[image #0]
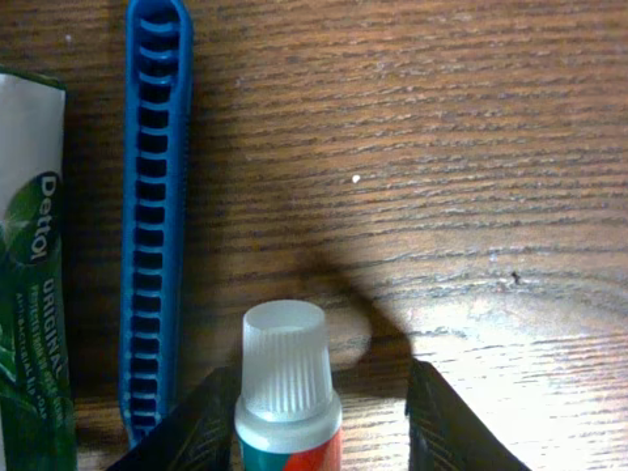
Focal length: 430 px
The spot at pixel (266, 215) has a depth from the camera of 91 mm.
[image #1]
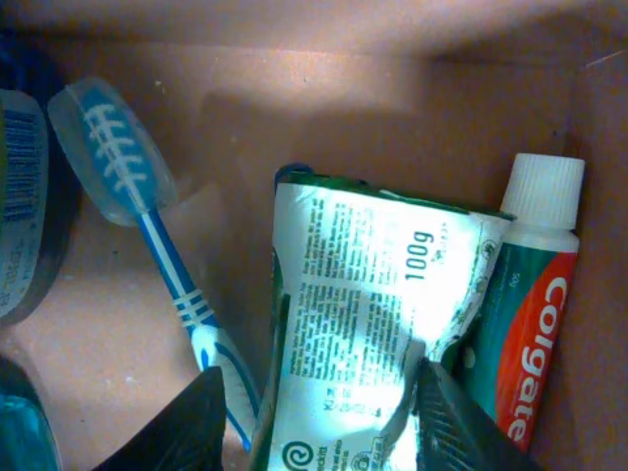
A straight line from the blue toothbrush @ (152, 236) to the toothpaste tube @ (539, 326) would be 99 mm long.
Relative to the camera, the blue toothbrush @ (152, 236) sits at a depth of 106 mm.
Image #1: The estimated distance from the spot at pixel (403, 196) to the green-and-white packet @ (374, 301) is 23 mm.
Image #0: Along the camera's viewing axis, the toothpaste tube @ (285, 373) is 81 mm out.
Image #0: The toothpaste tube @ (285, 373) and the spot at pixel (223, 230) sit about 32 mm from each other.
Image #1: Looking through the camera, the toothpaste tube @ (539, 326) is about 106 mm away.
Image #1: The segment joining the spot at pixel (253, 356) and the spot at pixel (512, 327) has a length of 74 mm.
